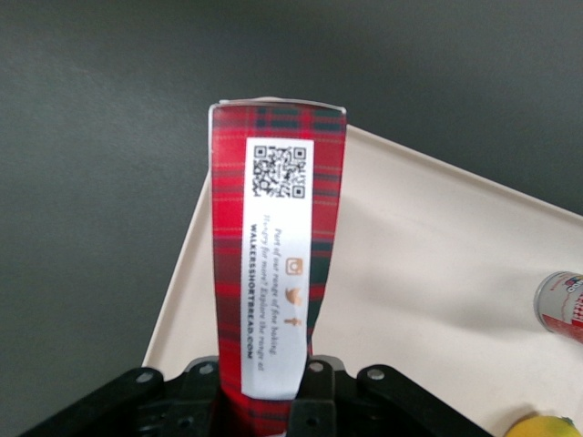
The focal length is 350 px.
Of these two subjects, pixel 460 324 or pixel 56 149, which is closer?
pixel 56 149

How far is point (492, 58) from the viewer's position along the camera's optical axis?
0.282m

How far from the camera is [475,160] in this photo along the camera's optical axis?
11.19 inches

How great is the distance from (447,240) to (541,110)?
0.134m

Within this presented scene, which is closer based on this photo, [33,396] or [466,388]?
[33,396]

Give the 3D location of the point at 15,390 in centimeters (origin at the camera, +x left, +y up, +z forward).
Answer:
(19.9, -11.9, 25.3)

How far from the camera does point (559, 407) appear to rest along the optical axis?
293 mm

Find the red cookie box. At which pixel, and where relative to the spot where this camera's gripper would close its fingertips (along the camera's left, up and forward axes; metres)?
[273, 264], offset (-0.007, 0.042, -0.070)

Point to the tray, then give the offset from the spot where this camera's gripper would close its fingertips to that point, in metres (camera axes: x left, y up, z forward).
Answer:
(437, 264), offset (-0.127, 0.019, 0.118)

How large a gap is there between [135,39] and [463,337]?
1.112ft

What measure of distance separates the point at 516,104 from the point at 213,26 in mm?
247

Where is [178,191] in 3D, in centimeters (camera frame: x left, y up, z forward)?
(8.5, 2.3, 25.9)

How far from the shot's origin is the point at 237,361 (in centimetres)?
9.8

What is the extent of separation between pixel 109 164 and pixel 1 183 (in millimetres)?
73

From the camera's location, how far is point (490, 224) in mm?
285

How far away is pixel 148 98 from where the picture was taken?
9.99 inches

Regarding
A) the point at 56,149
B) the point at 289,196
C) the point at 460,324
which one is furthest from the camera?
the point at 460,324

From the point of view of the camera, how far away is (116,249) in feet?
0.840

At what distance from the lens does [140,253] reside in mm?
258
